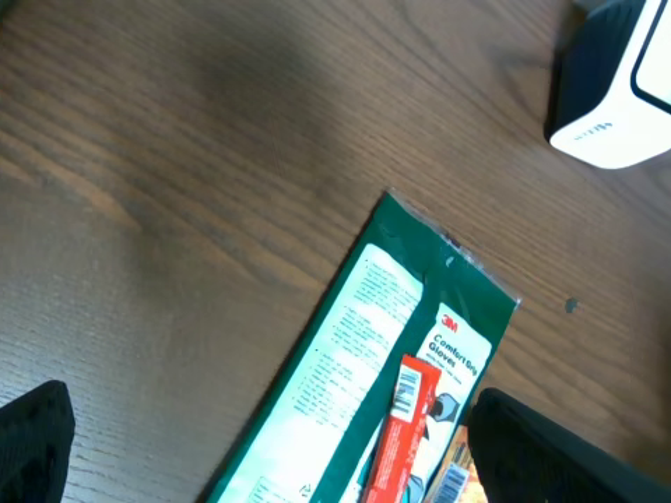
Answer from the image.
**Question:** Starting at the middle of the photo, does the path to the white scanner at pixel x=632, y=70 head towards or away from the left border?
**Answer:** away from

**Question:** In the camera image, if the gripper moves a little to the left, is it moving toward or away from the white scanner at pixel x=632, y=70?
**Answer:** away from

